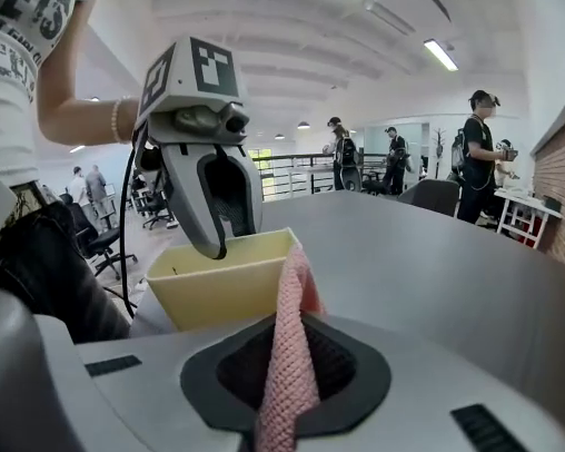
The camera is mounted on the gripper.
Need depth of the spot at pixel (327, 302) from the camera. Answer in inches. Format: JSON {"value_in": 7.9}
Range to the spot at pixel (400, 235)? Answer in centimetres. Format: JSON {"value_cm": 34.3}
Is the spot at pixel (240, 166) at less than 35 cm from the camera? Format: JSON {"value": true}
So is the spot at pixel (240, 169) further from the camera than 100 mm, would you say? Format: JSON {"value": true}
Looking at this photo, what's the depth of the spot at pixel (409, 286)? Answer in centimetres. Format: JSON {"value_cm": 19.8}
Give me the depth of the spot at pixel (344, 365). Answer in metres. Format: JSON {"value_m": 0.059}
